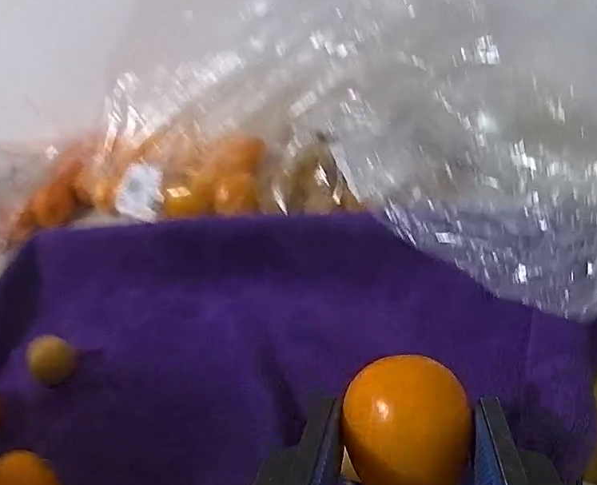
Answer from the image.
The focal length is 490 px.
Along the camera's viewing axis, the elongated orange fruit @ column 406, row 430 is 4 inches out.
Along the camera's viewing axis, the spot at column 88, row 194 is 16 inches out.
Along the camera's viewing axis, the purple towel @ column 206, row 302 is 10 inches out.
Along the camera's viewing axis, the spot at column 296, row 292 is 9 inches out.
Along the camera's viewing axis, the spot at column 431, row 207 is 8 inches out.
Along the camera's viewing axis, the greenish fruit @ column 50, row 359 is 9 inches out.
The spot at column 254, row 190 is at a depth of 12 inches.
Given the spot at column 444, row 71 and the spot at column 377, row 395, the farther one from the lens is the spot at column 444, row 71.
